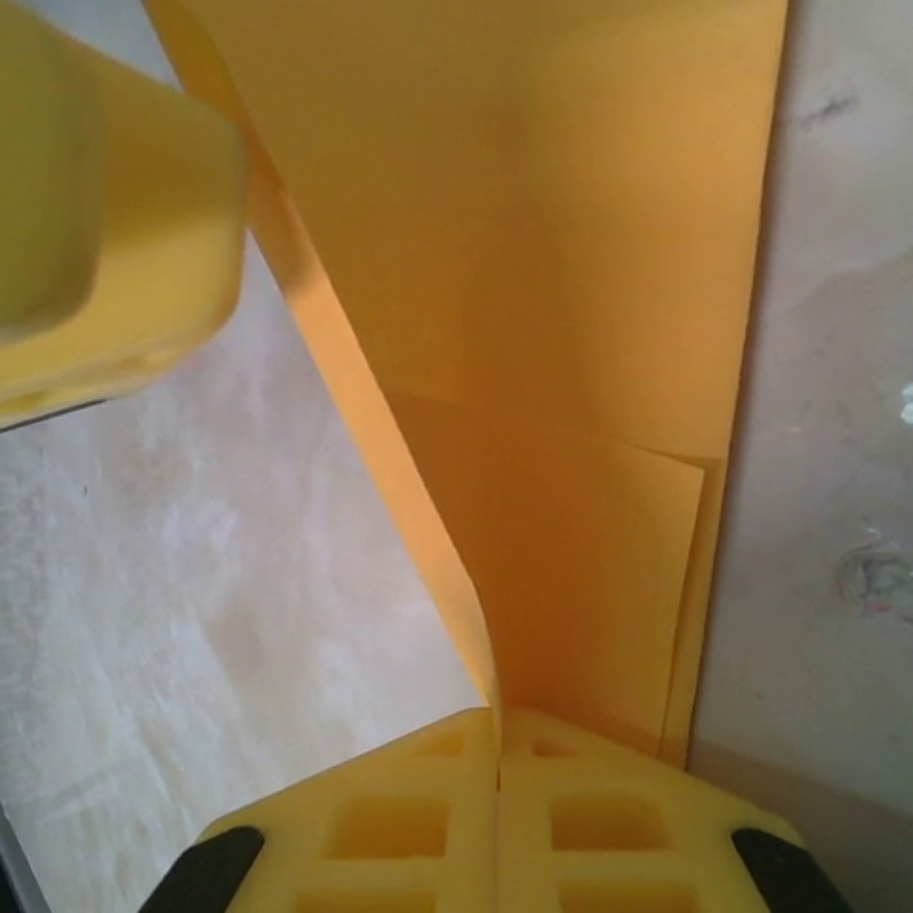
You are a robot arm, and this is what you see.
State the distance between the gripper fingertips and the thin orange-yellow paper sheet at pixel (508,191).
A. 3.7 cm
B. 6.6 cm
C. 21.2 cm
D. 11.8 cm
B
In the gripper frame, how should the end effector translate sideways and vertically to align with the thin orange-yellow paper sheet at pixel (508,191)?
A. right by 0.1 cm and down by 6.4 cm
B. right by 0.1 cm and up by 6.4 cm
B
